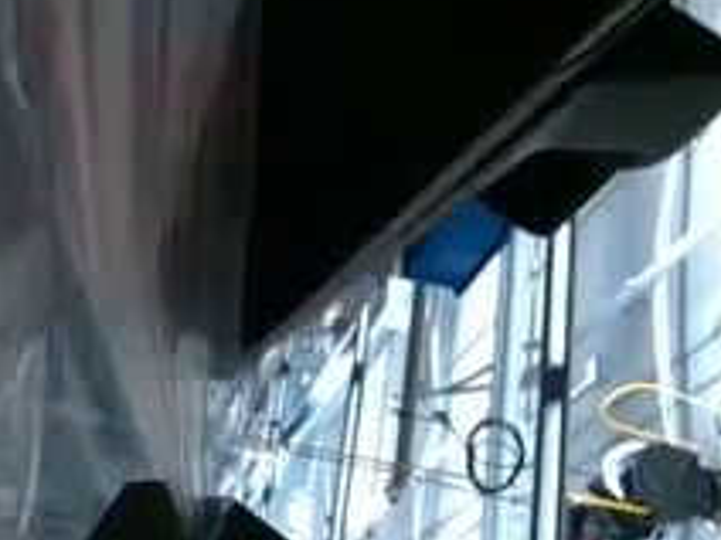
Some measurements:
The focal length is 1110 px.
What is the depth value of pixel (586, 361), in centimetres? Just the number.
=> 455.1
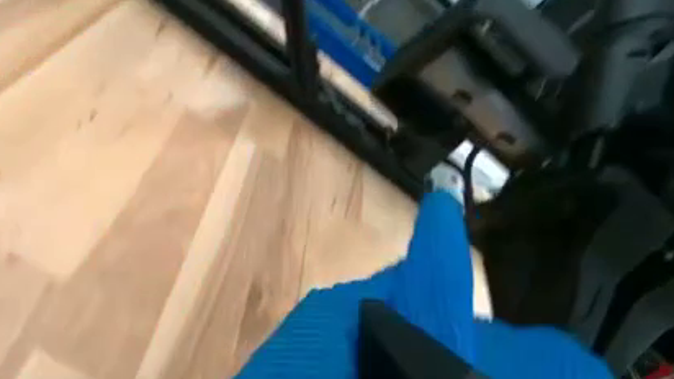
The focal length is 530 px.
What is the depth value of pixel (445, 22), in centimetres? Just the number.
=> 15.5
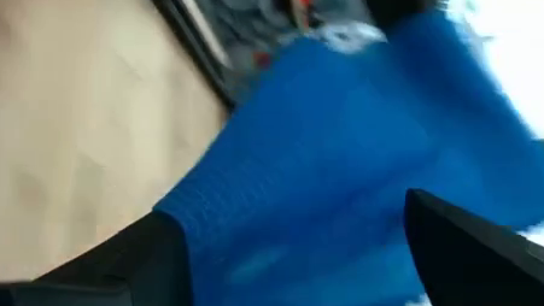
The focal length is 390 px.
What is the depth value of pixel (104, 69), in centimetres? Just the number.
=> 42.3
